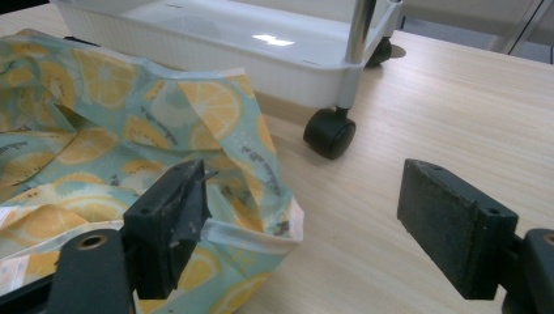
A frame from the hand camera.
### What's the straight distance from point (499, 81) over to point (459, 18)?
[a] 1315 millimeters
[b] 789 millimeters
a

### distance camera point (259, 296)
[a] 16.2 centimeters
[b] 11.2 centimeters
a

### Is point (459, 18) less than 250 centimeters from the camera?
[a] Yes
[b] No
a

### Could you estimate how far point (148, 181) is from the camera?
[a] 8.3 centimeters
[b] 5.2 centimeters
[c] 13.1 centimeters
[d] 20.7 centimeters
d

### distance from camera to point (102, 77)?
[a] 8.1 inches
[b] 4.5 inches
a

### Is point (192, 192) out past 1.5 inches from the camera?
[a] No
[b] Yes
b

